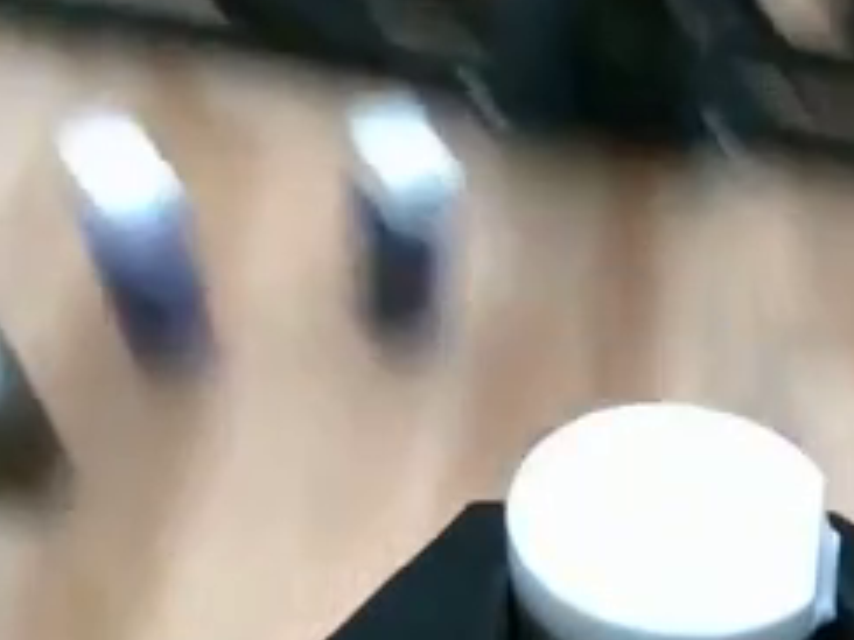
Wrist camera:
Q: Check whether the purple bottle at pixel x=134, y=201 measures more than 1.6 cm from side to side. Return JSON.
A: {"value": true}
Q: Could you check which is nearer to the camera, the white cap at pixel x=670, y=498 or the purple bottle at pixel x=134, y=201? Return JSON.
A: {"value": "white cap"}
